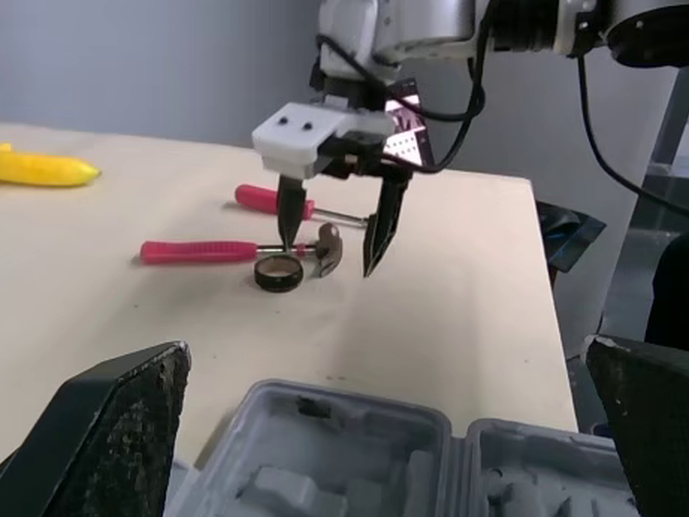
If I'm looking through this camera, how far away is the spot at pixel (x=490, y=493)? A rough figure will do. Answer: 29 cm.
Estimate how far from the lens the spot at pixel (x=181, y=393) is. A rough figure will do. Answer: 10 cm.
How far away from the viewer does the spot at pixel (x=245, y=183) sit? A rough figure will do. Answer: 68 cm.
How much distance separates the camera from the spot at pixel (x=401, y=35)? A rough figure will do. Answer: 38 cm.
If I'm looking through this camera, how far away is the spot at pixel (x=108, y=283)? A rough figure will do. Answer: 47 cm.
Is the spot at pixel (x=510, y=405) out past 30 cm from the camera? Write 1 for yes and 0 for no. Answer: 1
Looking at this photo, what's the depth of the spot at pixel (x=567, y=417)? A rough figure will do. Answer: 35 cm.
